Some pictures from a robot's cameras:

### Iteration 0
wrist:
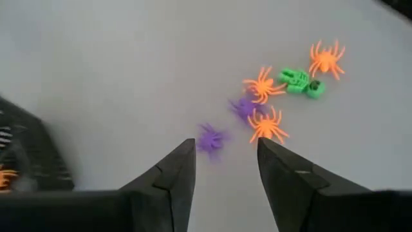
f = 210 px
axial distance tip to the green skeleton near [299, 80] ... 6.6 cm

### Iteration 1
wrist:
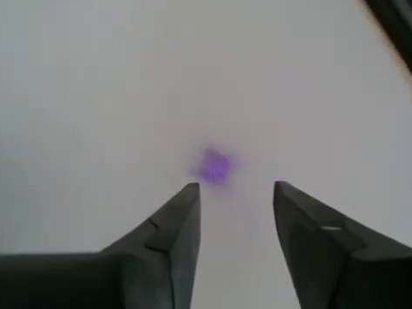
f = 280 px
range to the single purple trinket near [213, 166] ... 18.3 cm
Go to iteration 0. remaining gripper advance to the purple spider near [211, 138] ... 5.8 cm
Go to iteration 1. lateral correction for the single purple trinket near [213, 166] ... 0.8 cm to the left
